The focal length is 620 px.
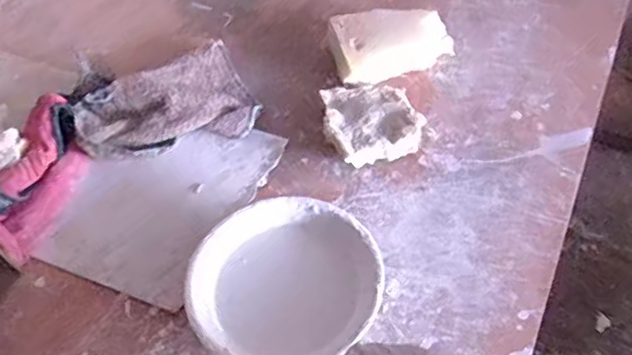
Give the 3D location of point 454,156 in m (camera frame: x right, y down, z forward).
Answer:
(0.155, -0.022, 0.681)

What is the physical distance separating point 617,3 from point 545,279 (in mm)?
442

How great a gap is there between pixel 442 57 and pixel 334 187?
223 millimetres

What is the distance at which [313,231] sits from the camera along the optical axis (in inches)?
23.25

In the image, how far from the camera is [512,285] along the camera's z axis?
1.909 ft

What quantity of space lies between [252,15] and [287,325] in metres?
0.481

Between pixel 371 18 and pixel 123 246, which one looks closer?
pixel 123 246

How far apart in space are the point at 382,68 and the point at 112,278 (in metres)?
0.381

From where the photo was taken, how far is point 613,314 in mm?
1240

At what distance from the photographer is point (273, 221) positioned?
1.954 ft

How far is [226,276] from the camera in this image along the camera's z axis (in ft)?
1.940

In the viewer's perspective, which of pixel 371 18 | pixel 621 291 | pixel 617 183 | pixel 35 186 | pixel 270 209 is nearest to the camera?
pixel 270 209

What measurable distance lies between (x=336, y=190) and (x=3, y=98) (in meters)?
0.408

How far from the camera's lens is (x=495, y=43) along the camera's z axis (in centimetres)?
78.2

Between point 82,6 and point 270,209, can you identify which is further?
point 82,6

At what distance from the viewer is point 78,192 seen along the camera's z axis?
671mm

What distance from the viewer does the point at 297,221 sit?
1.956 ft

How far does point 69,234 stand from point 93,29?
327 mm

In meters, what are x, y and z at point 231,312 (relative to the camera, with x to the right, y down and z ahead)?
(-0.077, 0.127, 0.571)

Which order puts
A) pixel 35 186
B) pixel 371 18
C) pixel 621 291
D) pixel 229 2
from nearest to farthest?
1. pixel 35 186
2. pixel 371 18
3. pixel 229 2
4. pixel 621 291

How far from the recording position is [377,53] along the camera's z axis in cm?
73.5

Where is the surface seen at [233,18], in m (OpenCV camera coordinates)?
(-0.107, -0.209, 0.850)

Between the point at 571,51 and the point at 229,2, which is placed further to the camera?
the point at 229,2
